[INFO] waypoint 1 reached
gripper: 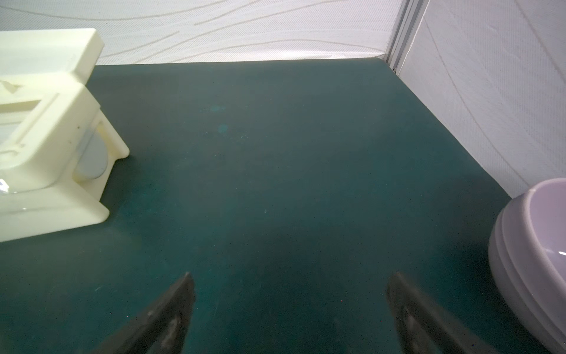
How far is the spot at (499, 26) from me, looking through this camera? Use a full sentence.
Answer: The photo places the spot at (499, 26) at a depth of 247 mm.
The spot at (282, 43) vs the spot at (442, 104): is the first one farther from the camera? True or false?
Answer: true
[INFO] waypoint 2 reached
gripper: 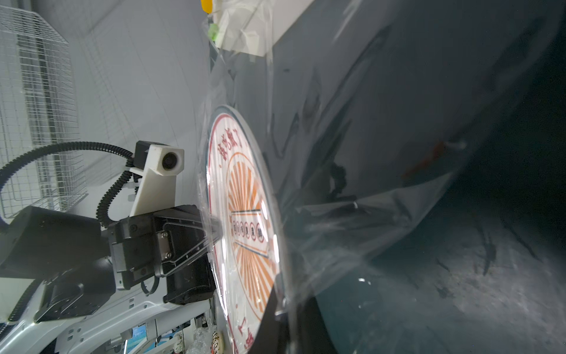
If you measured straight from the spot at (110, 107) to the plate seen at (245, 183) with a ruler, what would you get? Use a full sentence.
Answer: Measured in 3D, the distance from the spot at (110, 107) to the plate seen at (245, 183) is 619 mm.
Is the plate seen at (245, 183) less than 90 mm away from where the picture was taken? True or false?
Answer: false
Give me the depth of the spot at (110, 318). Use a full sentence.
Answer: The range from the camera to the spot at (110, 318) is 338 mm.
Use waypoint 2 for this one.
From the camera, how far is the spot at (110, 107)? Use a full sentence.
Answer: Looking through the camera, the spot at (110, 107) is about 540 mm away.
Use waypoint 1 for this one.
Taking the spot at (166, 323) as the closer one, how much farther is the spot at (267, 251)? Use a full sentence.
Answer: Behind the spot at (166, 323), at a greater camera distance, sits the spot at (267, 251), by 94 mm.
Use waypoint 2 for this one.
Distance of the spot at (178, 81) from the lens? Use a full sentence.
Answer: The spot at (178, 81) lies at roughly 611 mm from the camera.
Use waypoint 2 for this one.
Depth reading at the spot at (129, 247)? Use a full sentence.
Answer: The distance between the lens and the spot at (129, 247) is 193 mm.
